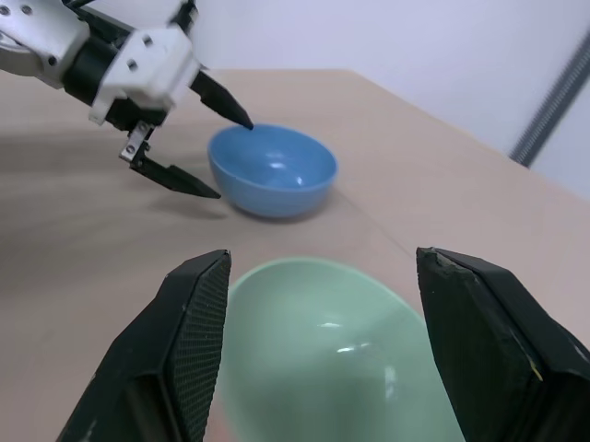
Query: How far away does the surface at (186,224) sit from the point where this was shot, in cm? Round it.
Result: 32 centimeters.
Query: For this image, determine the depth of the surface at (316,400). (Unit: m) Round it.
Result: 0.22 meters.
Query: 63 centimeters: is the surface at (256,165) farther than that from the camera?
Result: Nope.
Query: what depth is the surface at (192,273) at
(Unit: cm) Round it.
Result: 8 centimeters.
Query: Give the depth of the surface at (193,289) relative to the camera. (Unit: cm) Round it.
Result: 7 centimeters.
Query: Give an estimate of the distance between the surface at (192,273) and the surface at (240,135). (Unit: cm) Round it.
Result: 31 centimeters.
